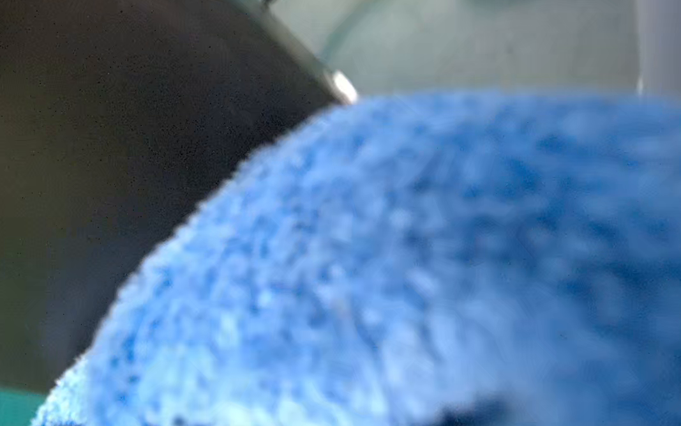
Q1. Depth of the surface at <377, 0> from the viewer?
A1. It's roughly 20.7 centimetres from the lens.

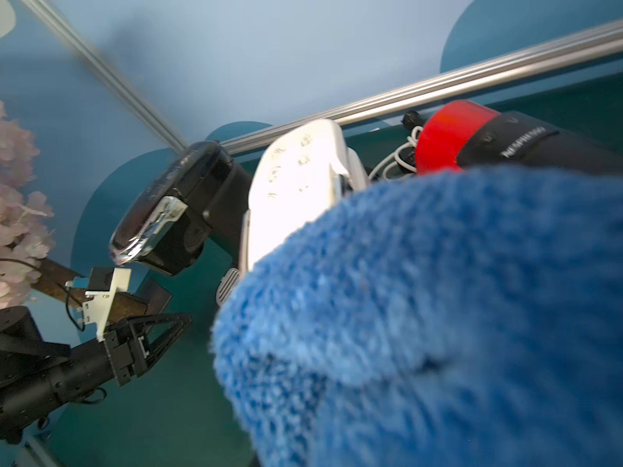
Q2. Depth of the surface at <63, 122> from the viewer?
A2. It's roughly 64.3 centimetres from the lens.

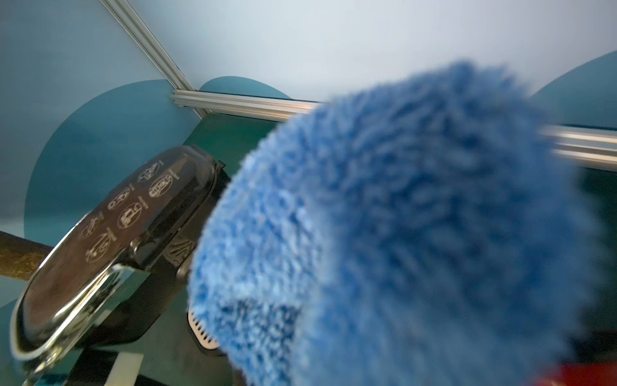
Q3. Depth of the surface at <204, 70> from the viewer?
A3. It's roughly 58.2 centimetres from the lens.

